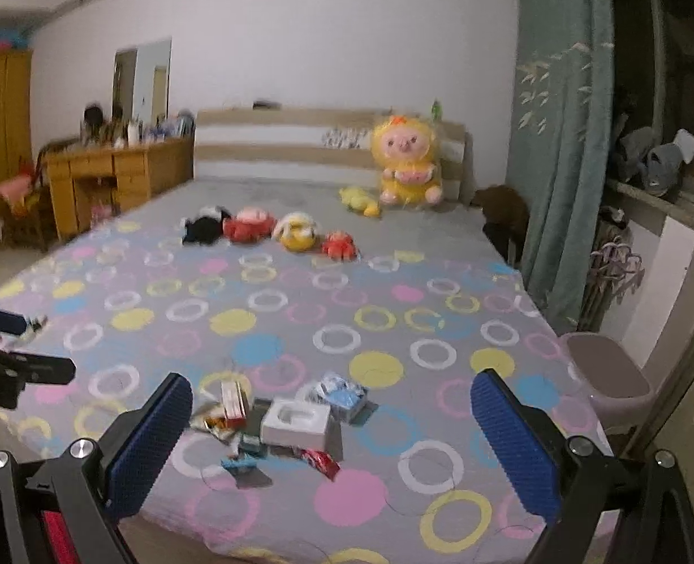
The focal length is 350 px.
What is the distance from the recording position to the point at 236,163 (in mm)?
2140

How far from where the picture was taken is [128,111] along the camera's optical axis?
2.099 meters

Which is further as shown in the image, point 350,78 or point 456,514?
point 350,78

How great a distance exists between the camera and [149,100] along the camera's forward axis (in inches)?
81.03

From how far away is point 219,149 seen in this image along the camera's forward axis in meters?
2.115

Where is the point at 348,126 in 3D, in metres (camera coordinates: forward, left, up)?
(1.992, -0.016, 0.954)

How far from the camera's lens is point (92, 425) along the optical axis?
1.531 feet

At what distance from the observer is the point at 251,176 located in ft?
7.110

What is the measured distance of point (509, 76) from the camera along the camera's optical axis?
1.744 metres

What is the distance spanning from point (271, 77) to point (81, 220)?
5.659ft

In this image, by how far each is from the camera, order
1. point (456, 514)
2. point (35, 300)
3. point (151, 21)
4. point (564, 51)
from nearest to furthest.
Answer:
point (456, 514), point (35, 300), point (564, 51), point (151, 21)

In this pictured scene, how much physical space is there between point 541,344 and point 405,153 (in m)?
1.282

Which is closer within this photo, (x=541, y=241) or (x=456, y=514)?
(x=456, y=514)

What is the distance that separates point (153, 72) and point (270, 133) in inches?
45.27

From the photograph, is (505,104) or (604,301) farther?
(505,104)

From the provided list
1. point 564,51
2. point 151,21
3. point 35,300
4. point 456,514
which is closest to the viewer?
point 456,514

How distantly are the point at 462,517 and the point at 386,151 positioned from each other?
68.85 inches

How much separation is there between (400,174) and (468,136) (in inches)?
23.01

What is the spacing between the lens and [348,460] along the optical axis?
51.2 cm

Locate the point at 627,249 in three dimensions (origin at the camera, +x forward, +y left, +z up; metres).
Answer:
(1.005, -1.074, 0.119)

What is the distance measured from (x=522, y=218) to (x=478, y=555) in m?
1.697

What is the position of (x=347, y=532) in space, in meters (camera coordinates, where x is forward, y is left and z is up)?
(0.388, -0.004, -0.343)

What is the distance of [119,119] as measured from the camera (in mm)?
2124
